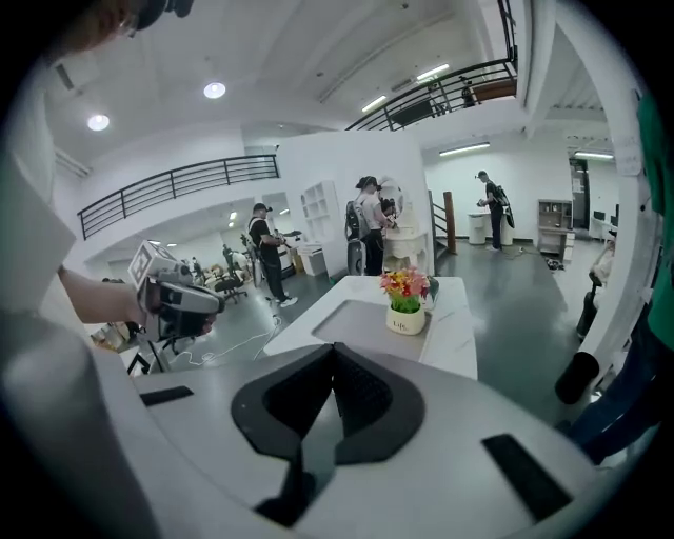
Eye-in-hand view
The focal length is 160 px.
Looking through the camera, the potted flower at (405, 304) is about 0.45 meters away.
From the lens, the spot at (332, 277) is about 2.98 meters away.
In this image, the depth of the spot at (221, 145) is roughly 3.31 meters.
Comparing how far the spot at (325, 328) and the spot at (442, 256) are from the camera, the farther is the spot at (442, 256).
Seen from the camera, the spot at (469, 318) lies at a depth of 0.45 meters.
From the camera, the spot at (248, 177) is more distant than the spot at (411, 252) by 2.07 meters.
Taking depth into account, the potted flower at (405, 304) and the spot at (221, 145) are 5.75 meters apart.
